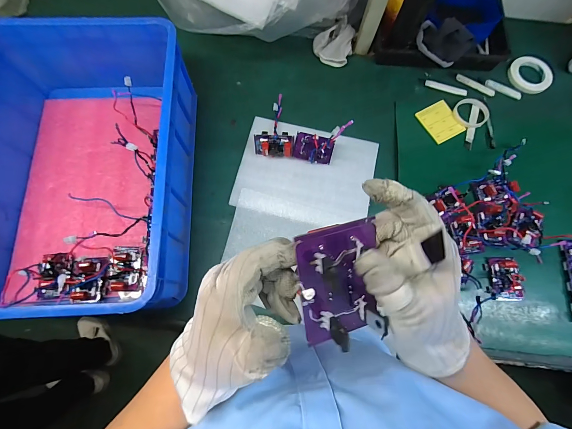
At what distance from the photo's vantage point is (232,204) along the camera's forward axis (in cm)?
71.8

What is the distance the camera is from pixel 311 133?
0.736m

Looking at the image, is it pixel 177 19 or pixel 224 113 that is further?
pixel 224 113

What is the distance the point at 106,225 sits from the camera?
69.1 cm

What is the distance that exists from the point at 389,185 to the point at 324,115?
26.35 inches

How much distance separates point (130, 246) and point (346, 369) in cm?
57.7

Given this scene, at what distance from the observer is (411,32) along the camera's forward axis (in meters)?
0.780

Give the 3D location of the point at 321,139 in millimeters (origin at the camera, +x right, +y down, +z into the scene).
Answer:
(88, -188, 720)

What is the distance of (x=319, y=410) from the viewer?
0.725 feet

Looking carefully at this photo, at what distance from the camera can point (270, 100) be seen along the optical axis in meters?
0.813

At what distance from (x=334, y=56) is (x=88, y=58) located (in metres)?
0.641

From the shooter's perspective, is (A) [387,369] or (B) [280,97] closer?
(A) [387,369]

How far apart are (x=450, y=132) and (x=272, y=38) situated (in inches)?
21.04

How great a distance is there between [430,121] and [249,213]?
557 mm

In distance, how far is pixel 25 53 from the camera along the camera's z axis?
0.691m

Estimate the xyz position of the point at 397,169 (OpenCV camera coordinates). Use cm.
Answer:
(29.0, -11.6, 75.1)

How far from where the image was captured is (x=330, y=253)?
0.209 metres

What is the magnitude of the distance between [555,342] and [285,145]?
2.516ft

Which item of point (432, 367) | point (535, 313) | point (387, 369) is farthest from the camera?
point (535, 313)

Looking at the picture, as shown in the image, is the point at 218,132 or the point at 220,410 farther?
the point at 218,132

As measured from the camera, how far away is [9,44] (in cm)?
66.5

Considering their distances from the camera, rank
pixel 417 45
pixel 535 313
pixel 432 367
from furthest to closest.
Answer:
1. pixel 417 45
2. pixel 535 313
3. pixel 432 367

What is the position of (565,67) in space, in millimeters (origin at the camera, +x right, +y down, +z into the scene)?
(827, -435, 857)
